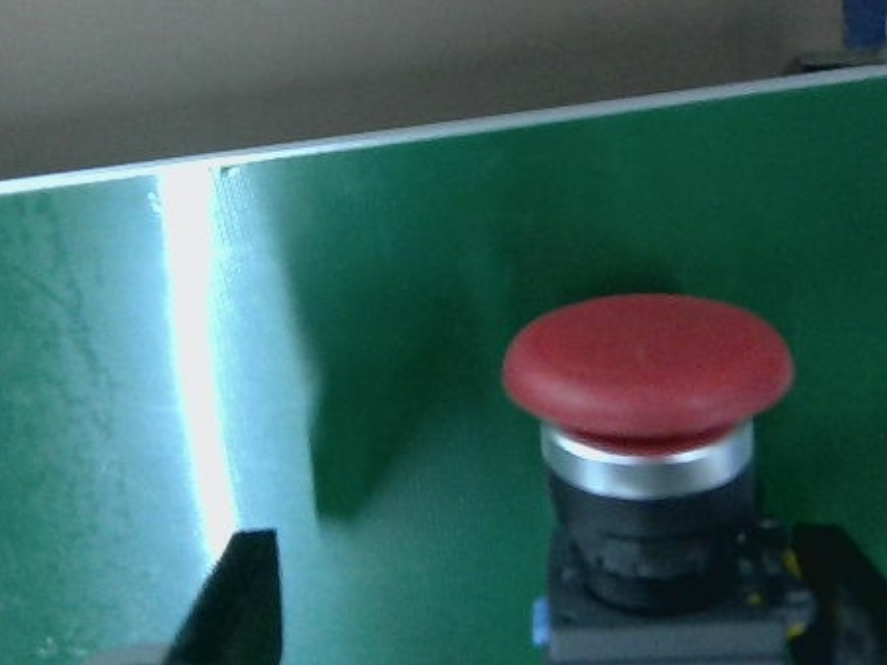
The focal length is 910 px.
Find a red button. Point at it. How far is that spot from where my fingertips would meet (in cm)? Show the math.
Where the fingertips would meet: at (529, 555), depth ≈ 16.0 cm
Red button: at (648, 374), depth ≈ 12.6 cm
Forward = object depth - fingertip depth = 12.6 - 16.0 = -3.4 cm
Right of the fingertips ≈ 1.4 cm
Down from the fingertips ≈ -3.7 cm
Total distance = √(forward² + right² + down²) = √((-3.4)² + 1.4² + (-3.7)²) = 5.2 cm
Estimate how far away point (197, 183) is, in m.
0.149
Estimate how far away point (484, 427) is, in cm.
15.5
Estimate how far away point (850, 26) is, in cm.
20.3
